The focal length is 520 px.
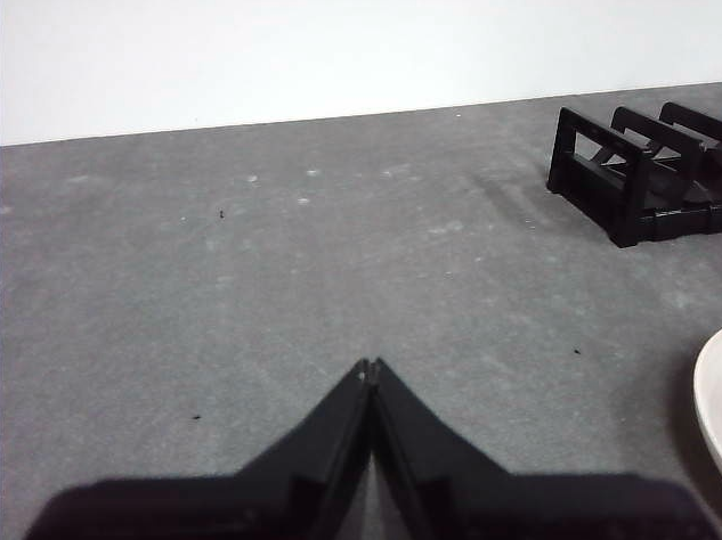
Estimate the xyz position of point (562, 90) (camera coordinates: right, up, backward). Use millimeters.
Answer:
(302, 269, -774)

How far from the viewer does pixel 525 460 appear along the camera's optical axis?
0.24 meters

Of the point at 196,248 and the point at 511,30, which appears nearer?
the point at 196,248

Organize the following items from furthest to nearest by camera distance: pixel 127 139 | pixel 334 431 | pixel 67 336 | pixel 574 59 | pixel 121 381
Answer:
pixel 574 59
pixel 127 139
pixel 67 336
pixel 121 381
pixel 334 431

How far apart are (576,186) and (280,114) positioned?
427 mm

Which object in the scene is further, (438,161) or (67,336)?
(438,161)

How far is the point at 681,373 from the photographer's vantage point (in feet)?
0.94

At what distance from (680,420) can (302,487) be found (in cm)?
26.5

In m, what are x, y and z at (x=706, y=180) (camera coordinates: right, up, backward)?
(0.303, 0.079, -0.451)

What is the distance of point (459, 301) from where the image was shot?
35.4 centimetres

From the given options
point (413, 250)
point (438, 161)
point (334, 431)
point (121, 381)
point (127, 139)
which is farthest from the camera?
point (127, 139)

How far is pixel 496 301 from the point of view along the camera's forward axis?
35.2 centimetres

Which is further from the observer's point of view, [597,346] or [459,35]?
[459,35]

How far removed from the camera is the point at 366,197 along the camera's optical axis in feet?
1.66

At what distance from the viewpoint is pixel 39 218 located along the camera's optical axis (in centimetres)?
49.6

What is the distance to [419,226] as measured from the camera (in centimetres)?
44.9

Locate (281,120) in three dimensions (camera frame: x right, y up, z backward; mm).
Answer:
(-112, 210, -730)

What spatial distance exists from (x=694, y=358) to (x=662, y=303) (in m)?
0.05

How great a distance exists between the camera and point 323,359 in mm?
310

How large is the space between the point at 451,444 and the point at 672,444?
0.22 meters

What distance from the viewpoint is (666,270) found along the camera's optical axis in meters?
0.37

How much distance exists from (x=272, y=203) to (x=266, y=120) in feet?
0.89

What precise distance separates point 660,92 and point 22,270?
837 millimetres
